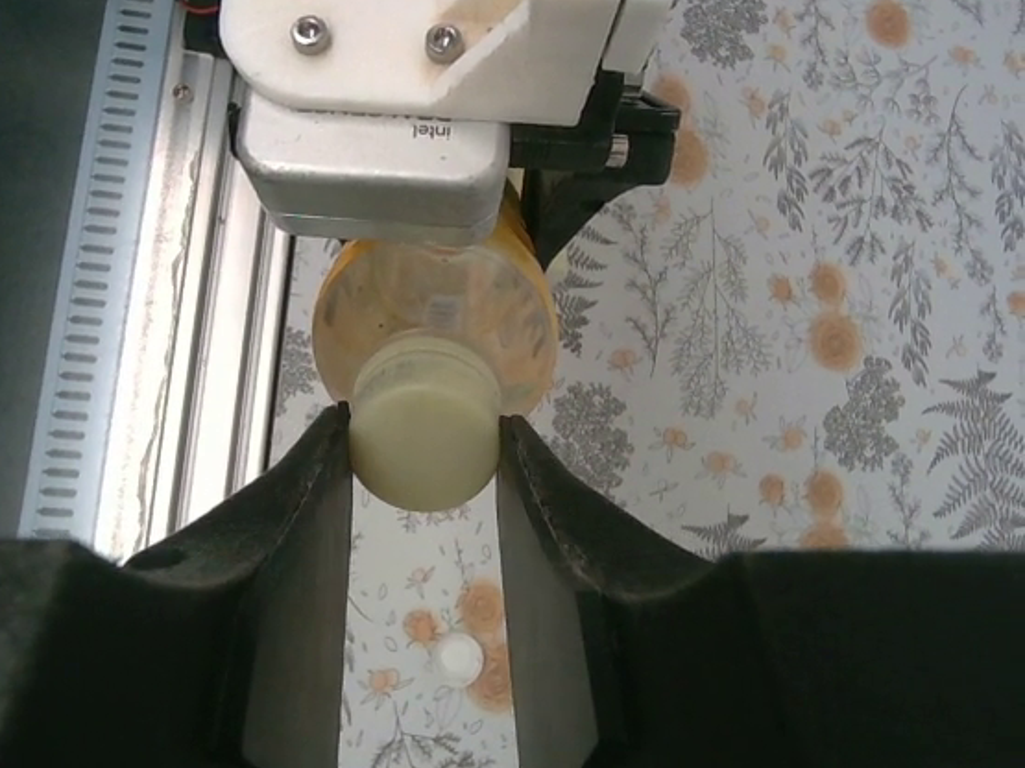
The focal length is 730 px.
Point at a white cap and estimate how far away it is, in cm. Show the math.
Location: (449, 656)
Edges: (440, 639), (477, 676)
Size in pixels = √((477 − 440)² + (676 − 639)²) = 52 px
Real size ≈ 3.1 cm
Distance = focal length × real size / size in pixels = 730 × 3.1 / 52 = 43.5 cm
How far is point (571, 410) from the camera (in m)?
0.470
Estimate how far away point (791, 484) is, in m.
0.489
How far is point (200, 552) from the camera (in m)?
0.076
